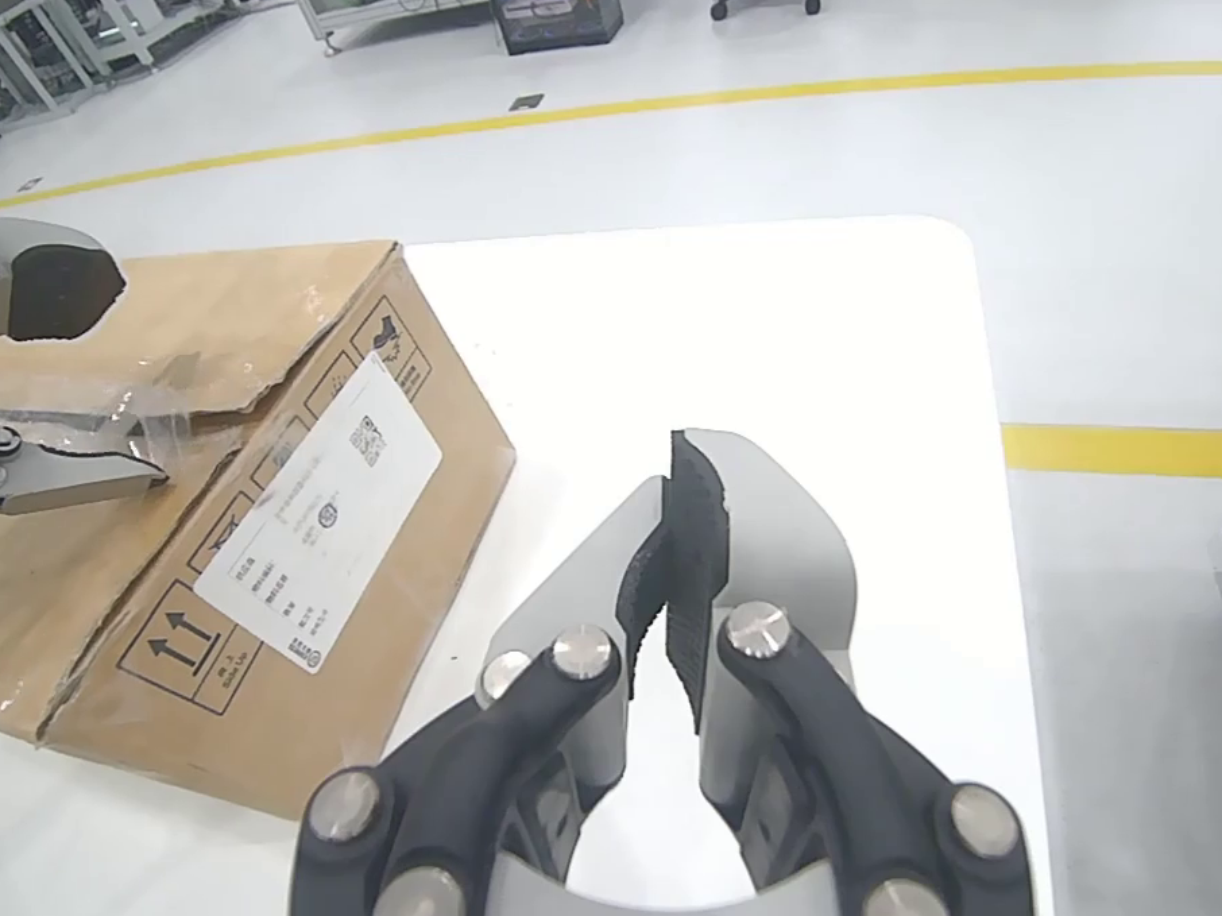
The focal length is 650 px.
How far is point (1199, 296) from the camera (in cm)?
120.9
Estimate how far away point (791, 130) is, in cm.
186.9
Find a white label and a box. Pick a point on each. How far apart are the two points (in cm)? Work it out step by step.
White label: pixel (292, 572), depth ~ 27.3 cm
Box: pixel (82, 632), depth ~ 20.6 cm
Difference in the image plane ~ 3.4 cm
Depth difference = 27.3 - 20.6 = 6.7 cm
Distance = sqrt(difference in the image plane**2 + depth difference**2) = sqrt(3.4**2 + 6.7**2) = 7.5 cm
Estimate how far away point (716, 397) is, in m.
0.442
